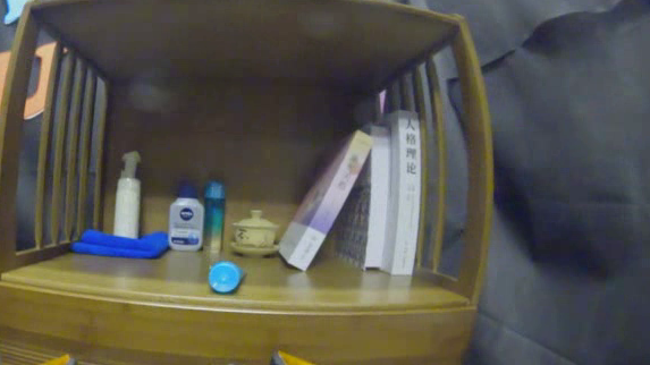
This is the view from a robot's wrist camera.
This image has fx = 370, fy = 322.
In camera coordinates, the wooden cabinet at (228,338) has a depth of 30.5 cm.
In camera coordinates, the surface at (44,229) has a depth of 40.1 cm.
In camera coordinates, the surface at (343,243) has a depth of 66.8 cm.
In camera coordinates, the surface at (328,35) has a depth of 49.3 cm.
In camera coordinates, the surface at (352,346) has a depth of 33.4 cm.
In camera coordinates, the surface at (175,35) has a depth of 45.5 cm.
